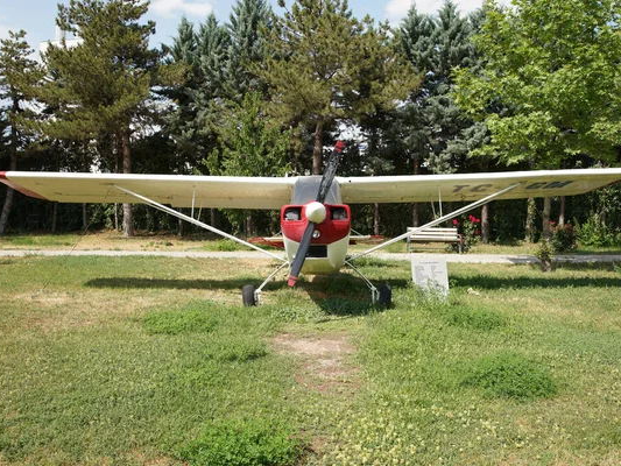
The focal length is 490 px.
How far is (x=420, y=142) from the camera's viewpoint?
2112 cm

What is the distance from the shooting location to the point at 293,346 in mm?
6348

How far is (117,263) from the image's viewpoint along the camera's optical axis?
537 inches

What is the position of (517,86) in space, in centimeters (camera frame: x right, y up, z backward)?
(512, 361, -1212)

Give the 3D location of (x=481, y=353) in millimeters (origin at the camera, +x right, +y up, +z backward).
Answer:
(2028, -1428, -5821)

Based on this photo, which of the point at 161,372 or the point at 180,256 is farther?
the point at 180,256

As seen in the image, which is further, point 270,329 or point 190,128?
point 190,128

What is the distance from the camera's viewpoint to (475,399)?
4.58 m

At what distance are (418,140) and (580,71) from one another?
994 cm

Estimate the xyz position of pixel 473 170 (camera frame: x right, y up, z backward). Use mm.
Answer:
(7387, 2821, -22264)

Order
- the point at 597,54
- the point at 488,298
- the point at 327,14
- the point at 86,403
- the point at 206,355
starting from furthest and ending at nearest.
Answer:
the point at 327,14 → the point at 597,54 → the point at 488,298 → the point at 206,355 → the point at 86,403

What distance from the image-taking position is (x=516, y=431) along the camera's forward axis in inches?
157

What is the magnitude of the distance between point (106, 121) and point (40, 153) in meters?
7.46

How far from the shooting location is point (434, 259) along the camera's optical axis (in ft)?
29.9

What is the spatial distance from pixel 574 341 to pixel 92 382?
5697 mm

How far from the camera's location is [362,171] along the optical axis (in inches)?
929

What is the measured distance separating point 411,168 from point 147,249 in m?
12.8

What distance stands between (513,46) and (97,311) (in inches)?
447

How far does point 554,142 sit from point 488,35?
10.8 feet

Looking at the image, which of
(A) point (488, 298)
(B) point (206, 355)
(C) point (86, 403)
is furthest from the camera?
(A) point (488, 298)

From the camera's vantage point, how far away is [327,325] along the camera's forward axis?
733cm

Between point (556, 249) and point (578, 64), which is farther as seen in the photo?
point (556, 249)

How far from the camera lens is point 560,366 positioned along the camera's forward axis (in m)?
5.43
